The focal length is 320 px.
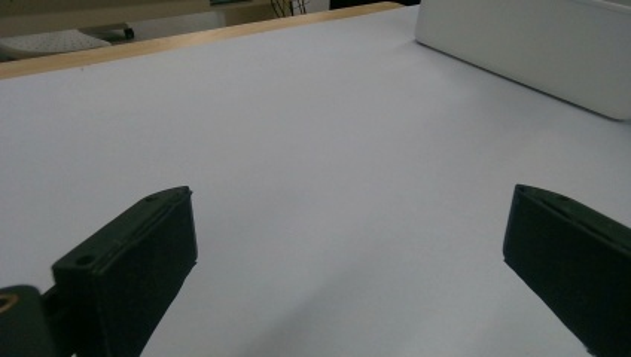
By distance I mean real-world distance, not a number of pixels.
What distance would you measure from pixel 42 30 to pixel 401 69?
1.321m

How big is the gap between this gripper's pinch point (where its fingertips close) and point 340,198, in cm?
9.6

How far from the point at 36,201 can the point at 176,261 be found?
0.543ft

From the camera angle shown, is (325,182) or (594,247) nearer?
(594,247)

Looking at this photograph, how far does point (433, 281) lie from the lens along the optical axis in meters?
0.169

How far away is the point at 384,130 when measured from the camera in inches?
10.77

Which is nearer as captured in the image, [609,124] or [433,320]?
[433,320]

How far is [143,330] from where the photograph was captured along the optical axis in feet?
0.221

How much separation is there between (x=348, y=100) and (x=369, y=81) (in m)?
0.052

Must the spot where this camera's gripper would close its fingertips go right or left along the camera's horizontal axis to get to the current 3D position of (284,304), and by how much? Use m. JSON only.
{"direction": "left", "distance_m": 0.024}

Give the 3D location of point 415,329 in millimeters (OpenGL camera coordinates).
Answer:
(46, -70, -149)

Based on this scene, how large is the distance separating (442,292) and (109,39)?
216.6 centimetres

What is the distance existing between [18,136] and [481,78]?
1.435 ft

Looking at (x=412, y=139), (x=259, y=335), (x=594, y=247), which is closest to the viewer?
(x=594, y=247)

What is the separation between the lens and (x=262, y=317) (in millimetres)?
147

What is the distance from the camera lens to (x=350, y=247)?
0.180 metres

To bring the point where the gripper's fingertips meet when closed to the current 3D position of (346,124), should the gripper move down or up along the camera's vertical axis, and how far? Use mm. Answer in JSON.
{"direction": "up", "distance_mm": 54}

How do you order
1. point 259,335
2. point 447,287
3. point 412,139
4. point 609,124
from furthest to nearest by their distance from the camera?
point 609,124, point 412,139, point 447,287, point 259,335

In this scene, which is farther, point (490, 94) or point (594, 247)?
point (490, 94)

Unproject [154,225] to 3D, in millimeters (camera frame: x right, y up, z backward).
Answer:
(-36, -10, -71)

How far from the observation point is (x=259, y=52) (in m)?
0.373

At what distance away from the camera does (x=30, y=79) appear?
0.940 feet

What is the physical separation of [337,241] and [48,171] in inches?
7.41

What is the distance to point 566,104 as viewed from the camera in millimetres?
339

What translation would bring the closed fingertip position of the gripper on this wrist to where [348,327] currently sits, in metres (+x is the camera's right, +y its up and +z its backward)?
(0.005, -0.061, -0.033)

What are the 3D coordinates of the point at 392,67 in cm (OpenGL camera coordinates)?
(8.8, 12.9, -37.4)

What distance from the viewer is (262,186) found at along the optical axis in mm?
211
